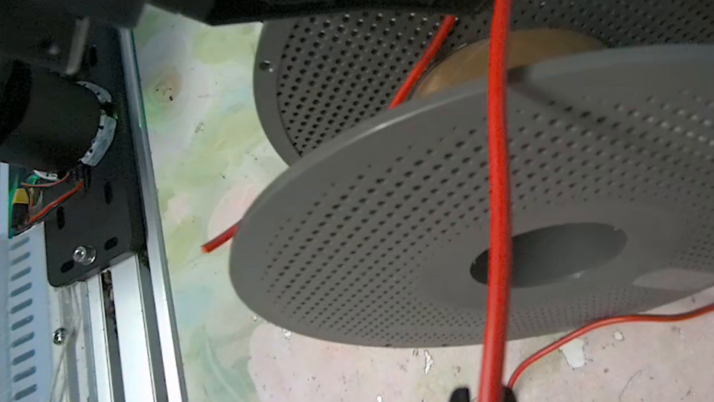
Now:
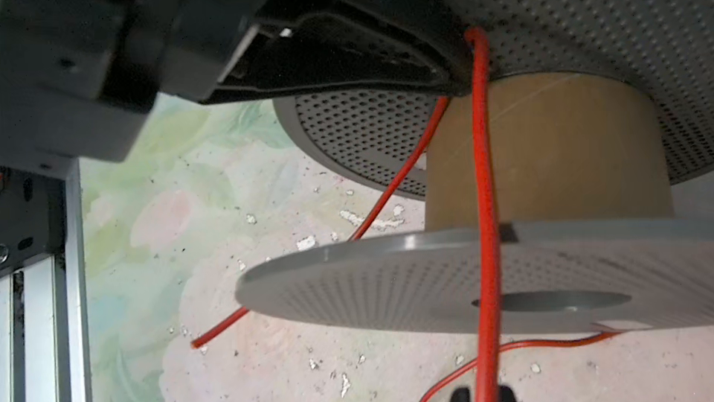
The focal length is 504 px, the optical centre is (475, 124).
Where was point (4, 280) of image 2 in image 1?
[94, 279]
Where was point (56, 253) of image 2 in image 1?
[139, 251]
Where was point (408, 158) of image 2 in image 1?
moved
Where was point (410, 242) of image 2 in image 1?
moved
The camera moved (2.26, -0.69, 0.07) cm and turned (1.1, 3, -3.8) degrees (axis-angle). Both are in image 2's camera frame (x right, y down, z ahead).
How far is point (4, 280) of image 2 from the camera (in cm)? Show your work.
Match in image 1: (94, 279)
Lens distortion: small, but non-square pixels can throw off triangulation
Estimated depth: about 33.1 cm
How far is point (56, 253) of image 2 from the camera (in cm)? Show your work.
Match in image 1: (139, 251)
Lens distortion: small, but non-square pixels can throw off triangulation
Estimated depth: about 33.1 cm
